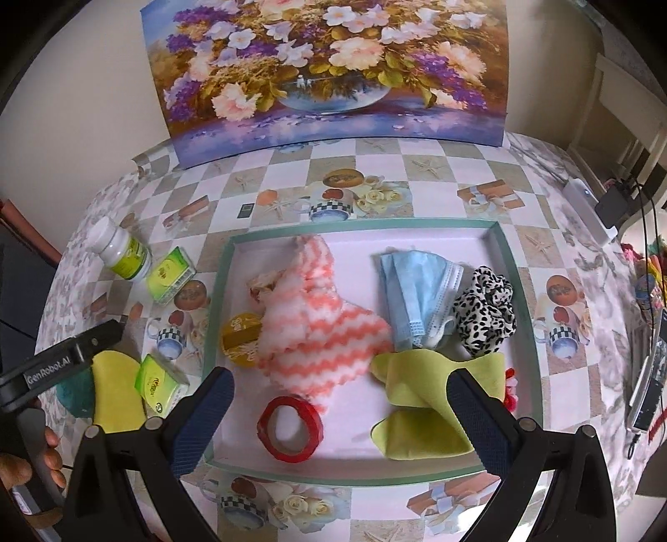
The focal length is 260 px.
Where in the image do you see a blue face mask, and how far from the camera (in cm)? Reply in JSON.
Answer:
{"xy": [413, 288], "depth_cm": 20.5}

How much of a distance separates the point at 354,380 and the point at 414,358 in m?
0.072

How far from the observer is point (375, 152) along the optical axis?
0.331m

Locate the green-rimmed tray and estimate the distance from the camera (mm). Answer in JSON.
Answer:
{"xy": [363, 224], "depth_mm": 250}

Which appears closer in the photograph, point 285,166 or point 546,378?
point 546,378

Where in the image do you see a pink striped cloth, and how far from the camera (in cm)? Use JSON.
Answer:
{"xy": [317, 325], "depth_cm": 17.9}

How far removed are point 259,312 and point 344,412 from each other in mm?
118

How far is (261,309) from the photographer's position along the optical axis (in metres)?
0.225

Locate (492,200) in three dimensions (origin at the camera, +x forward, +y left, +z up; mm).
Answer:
(274, -202, 121)

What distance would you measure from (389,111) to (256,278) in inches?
12.39

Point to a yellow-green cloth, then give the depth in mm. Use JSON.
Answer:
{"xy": [417, 396], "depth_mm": 153}

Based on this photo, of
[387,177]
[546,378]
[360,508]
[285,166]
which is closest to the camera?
[360,508]

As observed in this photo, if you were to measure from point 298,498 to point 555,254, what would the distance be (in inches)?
15.43

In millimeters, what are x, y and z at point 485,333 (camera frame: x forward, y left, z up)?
(164, -108, -29)

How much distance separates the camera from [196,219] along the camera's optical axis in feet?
1.066

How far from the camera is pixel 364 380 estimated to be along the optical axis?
8.25 inches

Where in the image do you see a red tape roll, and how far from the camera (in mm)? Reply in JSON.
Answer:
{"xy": [290, 430], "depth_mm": 199}

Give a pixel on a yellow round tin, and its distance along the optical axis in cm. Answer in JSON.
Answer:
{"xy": [242, 338], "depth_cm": 21.9}

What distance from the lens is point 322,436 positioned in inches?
7.36

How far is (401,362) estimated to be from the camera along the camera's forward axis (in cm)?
16.3

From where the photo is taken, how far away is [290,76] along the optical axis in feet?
0.901

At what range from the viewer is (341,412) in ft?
0.659

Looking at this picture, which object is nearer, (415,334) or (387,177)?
(415,334)
